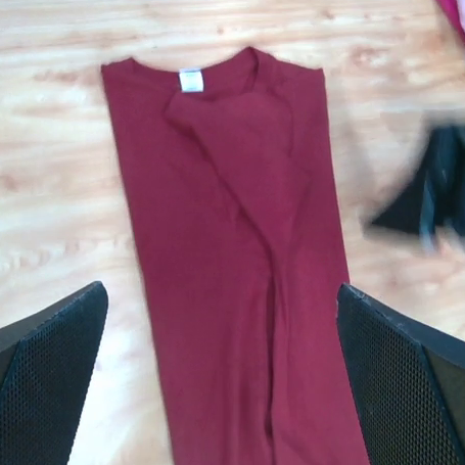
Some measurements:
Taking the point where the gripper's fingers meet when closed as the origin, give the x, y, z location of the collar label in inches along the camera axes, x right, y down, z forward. (-1.5, -8.2, 12.3)
